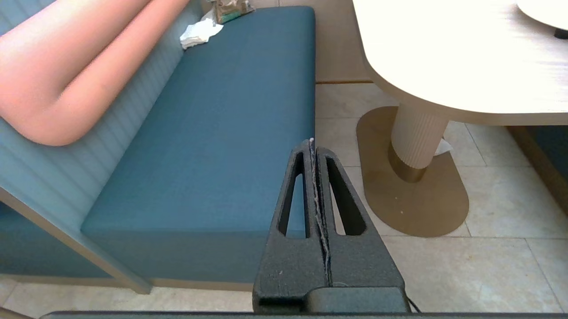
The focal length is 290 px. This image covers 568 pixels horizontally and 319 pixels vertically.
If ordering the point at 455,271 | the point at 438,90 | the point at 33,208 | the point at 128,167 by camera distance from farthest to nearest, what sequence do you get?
the point at 455,271
the point at 128,167
the point at 33,208
the point at 438,90

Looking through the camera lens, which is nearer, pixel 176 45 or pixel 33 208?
pixel 33 208

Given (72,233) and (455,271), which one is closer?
(72,233)

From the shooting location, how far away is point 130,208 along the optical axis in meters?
0.59

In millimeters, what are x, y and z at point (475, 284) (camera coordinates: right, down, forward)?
(603, 371, 894)

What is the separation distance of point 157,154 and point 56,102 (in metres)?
0.24

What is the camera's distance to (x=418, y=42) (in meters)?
0.44

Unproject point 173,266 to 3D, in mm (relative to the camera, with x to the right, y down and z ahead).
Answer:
(-266, 247, 710)

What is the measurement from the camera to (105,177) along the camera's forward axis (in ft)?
2.13

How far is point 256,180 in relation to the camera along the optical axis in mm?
604

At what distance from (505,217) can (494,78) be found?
2.978ft

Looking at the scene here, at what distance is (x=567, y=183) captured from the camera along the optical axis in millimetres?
1020

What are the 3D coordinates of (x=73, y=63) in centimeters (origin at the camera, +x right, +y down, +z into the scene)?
(-37.7, -18.4, 52.1)

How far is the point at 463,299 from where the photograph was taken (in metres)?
0.87

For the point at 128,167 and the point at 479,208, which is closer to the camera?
the point at 128,167

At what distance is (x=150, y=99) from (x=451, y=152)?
1196mm

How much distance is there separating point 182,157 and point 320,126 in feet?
2.90

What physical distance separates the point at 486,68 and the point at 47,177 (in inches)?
28.12

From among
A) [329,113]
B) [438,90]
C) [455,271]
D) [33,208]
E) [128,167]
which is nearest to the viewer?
[438,90]

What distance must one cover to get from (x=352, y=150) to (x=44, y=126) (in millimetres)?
1096

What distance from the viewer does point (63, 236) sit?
562 millimetres

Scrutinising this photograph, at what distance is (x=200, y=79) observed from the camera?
0.92m

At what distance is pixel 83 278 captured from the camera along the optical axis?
0.83 metres
